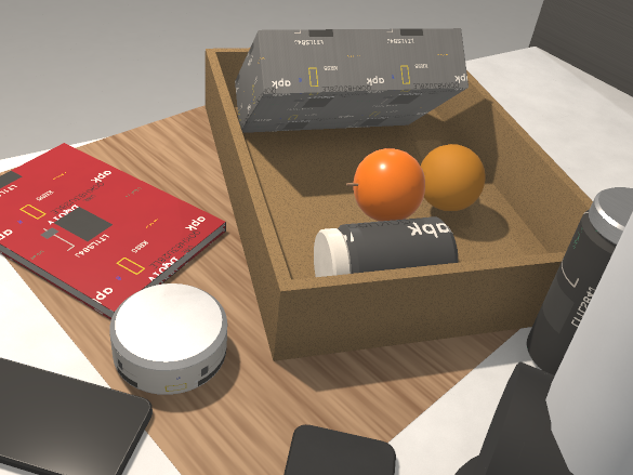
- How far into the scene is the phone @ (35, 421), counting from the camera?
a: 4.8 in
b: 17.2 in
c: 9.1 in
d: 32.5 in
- b
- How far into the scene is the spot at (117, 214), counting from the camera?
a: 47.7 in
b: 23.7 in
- b
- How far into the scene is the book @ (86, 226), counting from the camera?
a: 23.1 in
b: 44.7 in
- a
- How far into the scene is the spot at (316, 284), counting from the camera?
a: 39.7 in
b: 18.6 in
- b
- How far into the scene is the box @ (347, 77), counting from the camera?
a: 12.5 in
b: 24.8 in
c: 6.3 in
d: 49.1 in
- b
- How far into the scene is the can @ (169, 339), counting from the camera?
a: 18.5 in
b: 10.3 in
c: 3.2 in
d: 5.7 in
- a
